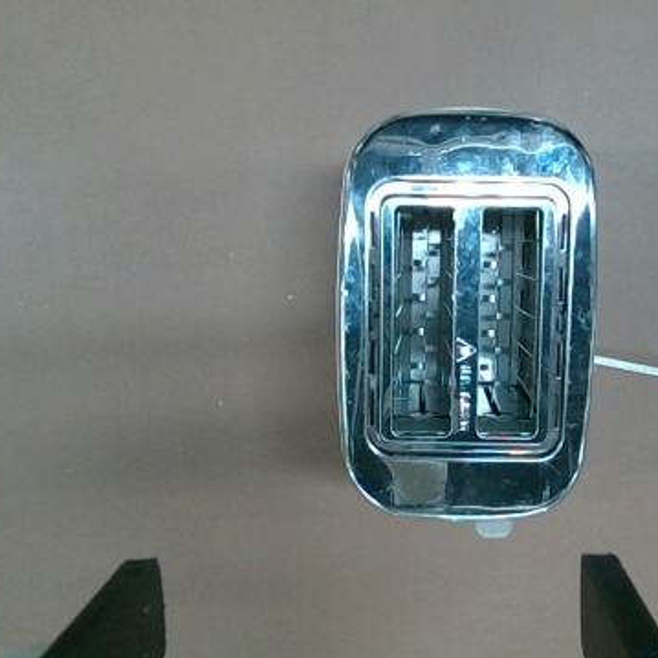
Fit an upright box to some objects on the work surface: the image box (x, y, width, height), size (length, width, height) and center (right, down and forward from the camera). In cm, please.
1. silver toaster: [337, 110, 259, 411]; [24.1, 14.9, 18.3]; [9.3, -1.6, 50.0] cm

